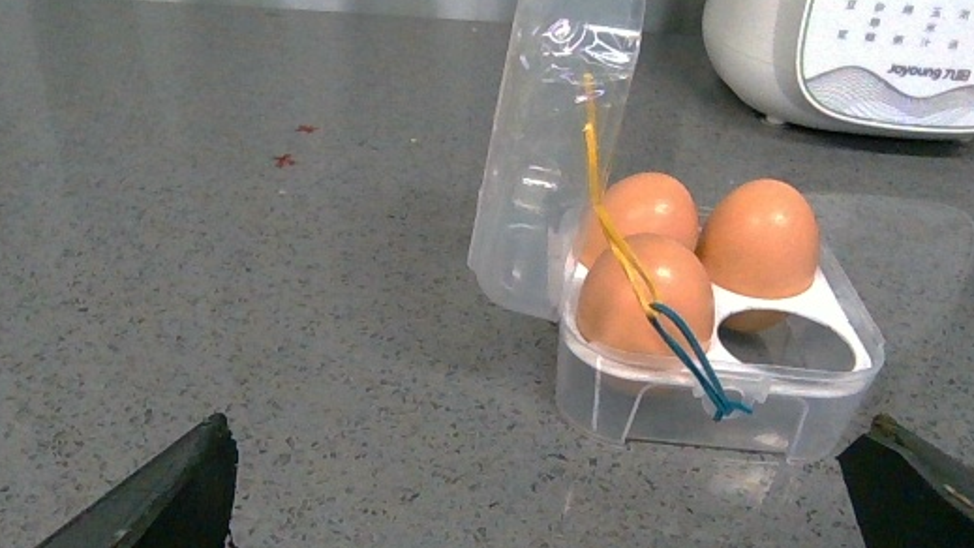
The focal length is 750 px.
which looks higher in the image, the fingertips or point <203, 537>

The fingertips.

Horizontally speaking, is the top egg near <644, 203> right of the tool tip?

Yes.

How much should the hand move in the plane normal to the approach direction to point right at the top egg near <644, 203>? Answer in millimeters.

49 mm right; 33 mm down.

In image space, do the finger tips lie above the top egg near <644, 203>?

No.

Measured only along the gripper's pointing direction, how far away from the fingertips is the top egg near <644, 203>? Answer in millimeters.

156 mm.

